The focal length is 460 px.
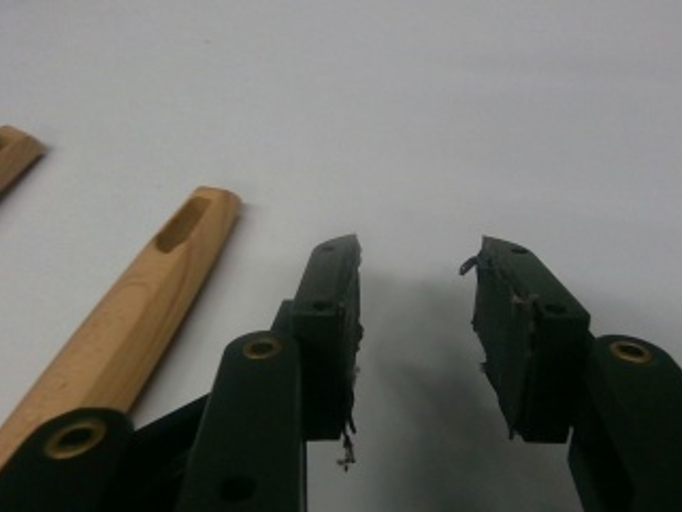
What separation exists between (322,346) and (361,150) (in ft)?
0.35

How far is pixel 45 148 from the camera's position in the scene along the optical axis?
19.2 cm

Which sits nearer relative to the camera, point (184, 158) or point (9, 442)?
point (9, 442)

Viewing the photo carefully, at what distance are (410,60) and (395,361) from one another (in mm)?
134

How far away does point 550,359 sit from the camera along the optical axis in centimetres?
6.9

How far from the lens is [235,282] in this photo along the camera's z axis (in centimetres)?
14.1

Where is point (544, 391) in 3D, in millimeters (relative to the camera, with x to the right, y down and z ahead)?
(32, 21, 71)

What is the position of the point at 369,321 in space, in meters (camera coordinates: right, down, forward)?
(0.008, 0.018, 0.127)

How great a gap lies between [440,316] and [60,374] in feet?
0.30

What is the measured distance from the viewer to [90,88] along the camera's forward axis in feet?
0.70

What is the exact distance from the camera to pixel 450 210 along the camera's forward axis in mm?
146

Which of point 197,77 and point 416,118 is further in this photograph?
point 197,77

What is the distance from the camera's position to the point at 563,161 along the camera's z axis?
15.1 cm

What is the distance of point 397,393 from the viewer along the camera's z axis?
0.12 meters

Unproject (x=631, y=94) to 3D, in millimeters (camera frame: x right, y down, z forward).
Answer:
(109, -60, 165)

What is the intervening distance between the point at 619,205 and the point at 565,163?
0.075ft

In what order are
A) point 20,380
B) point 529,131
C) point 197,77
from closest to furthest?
point 20,380, point 529,131, point 197,77

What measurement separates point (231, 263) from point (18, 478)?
0.10 meters

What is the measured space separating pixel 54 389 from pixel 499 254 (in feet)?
0.33

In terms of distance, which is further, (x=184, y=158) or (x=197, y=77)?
(x=197, y=77)

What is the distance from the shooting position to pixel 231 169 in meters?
0.17

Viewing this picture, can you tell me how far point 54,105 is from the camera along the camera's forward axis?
0.684 feet

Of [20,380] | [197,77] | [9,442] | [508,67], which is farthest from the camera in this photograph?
[197,77]
